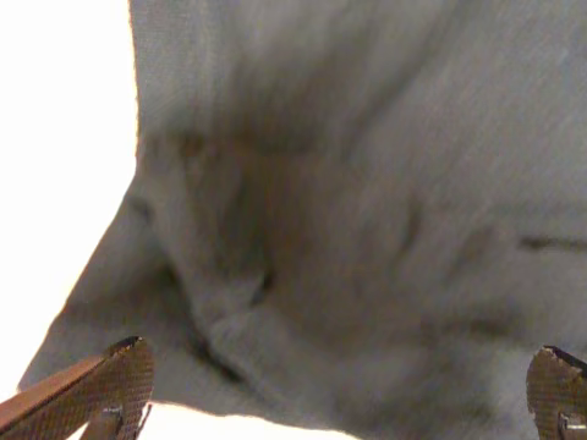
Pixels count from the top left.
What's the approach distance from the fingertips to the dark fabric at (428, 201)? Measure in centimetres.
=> 6.0 cm
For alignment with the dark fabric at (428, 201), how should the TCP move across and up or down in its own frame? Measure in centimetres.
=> 3.1 cm to the right, 1.6 cm up
